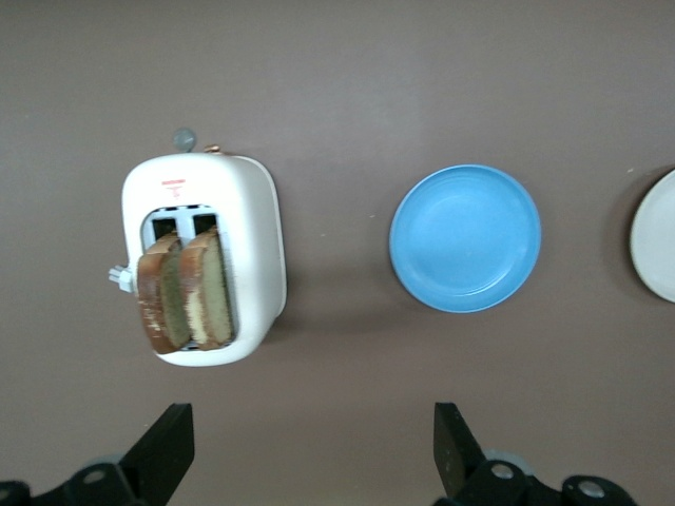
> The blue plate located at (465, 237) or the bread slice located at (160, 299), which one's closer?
It looks like the bread slice is nearer.
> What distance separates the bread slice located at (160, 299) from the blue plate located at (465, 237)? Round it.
Approximately 0.39 metres.
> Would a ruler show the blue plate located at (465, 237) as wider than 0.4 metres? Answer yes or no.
No
